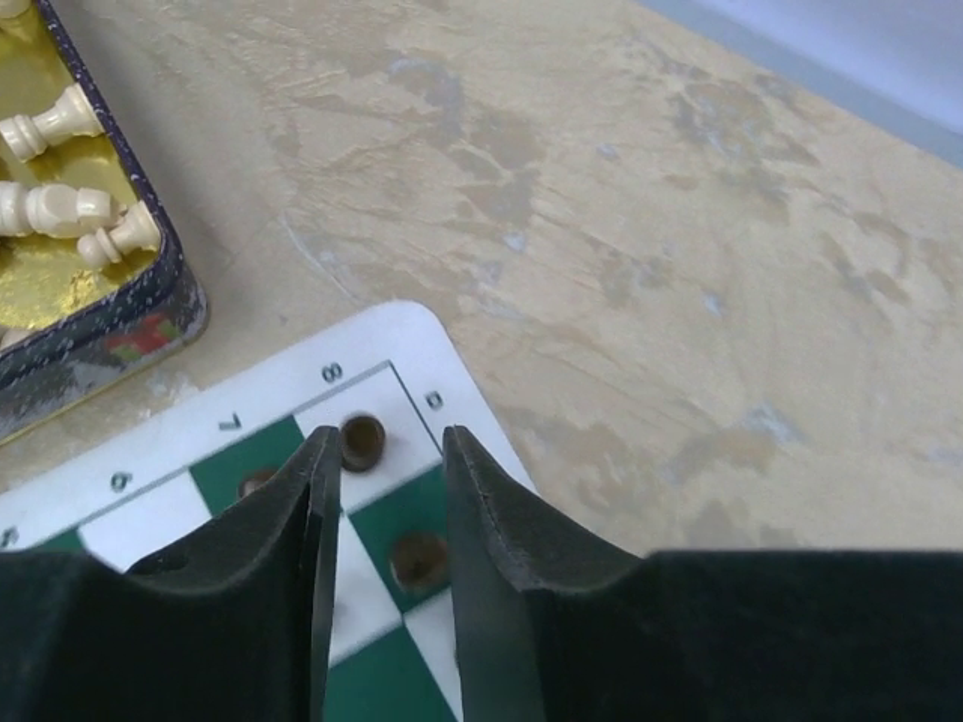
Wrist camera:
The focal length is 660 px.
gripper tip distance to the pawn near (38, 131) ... 6.3 inches
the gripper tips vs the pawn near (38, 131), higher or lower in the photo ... lower
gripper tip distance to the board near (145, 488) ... 3.8 inches
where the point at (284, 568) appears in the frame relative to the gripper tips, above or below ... below
